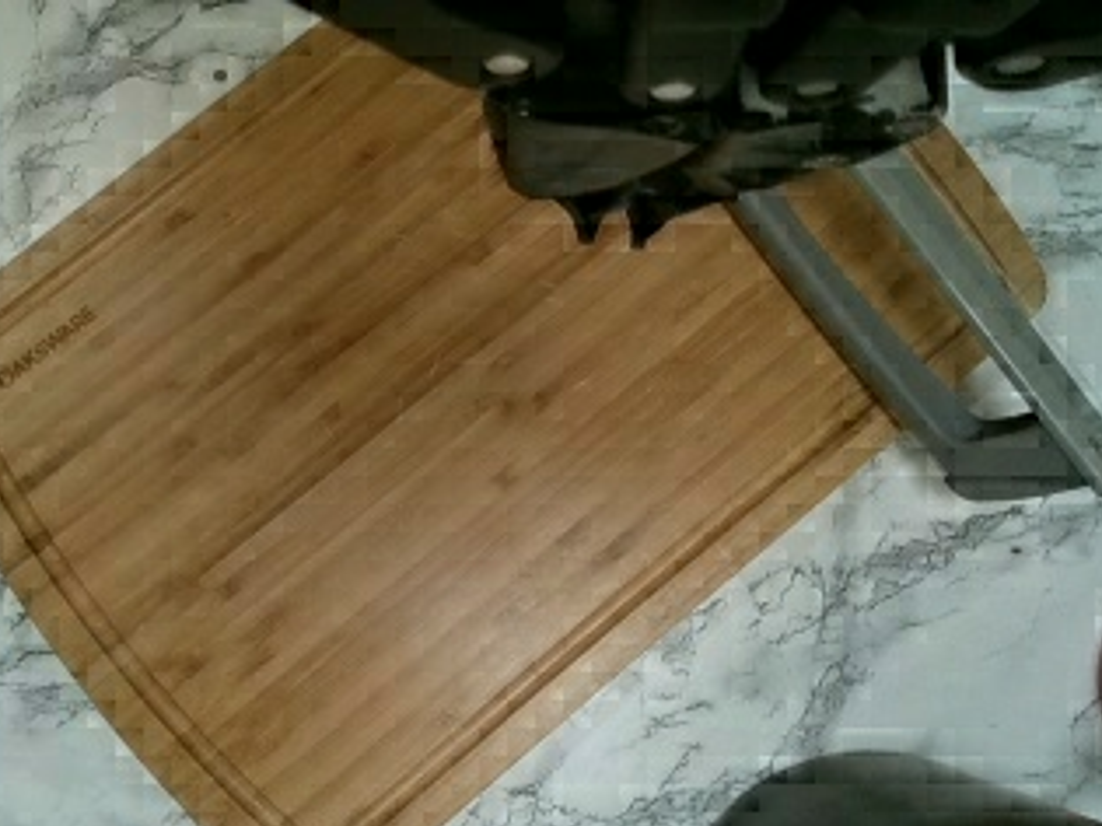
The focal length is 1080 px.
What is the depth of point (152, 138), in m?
0.465
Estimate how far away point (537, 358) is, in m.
0.449
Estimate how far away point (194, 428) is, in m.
0.448
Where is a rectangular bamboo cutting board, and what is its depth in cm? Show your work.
Position in the image: (404, 456)
Edge pixels: (165, 145), (593, 690)
Apparent size = sqrt((593 - 165)^2 + (690 - 145)^2) = 693 px
Real size: about 28.8 cm
Distance from the camera = focal length * real size / apparent size = 1080 * 28.8 / 693 = 44.9 cm
